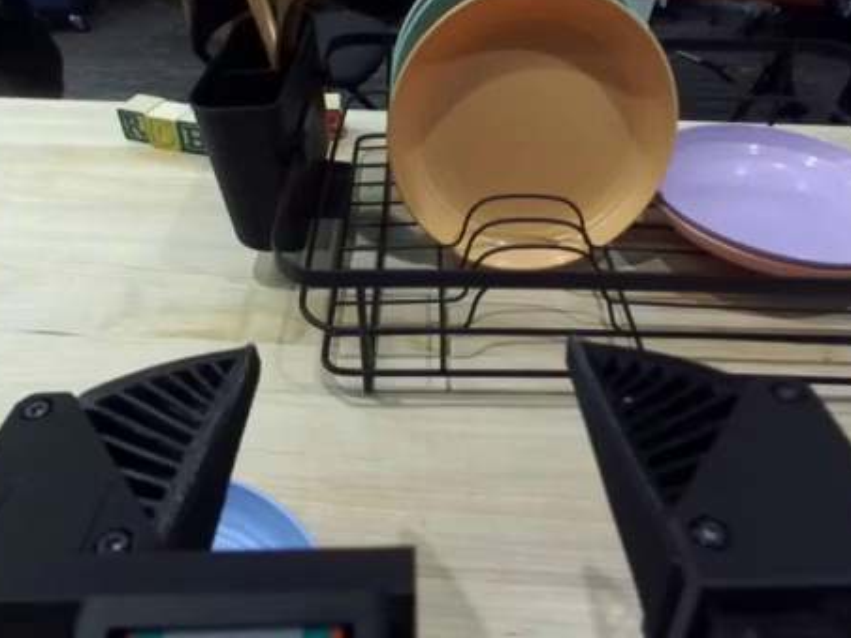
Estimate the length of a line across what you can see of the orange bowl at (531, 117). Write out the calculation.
Physical size ≈ 17.4 cm
Opposite edges: (390, 124), (676, 124)
Size in the image = 676 - 390 = 286 px
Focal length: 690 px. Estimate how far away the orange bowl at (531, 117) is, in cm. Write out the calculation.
Distance from the camera = focal length · physical size / size in the image = 690 · 17.4 / 286 = 42.0 cm
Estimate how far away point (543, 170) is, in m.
0.441
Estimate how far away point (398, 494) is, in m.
0.332
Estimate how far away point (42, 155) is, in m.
0.585
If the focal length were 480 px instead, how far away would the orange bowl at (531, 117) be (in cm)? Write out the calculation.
Distance from the camera = focal length · physical size / size in the image = 480 · 17.4 / 286 = 29.2 cm
